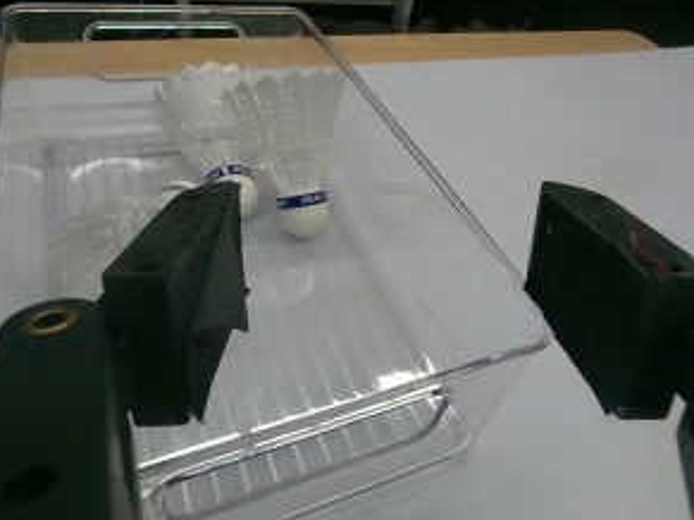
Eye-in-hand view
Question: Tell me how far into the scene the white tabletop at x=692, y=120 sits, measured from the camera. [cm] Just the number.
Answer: 46

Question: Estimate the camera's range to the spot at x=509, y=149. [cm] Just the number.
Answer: 38

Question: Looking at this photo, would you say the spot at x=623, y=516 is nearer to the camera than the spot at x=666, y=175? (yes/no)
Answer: yes

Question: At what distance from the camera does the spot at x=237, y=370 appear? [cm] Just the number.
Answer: 22

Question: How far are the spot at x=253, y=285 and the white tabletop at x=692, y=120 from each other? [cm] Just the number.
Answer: 44

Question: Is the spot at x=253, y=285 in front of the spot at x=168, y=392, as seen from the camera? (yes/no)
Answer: no

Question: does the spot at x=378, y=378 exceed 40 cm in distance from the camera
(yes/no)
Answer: no

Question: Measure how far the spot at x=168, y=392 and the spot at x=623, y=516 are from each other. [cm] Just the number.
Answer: 19

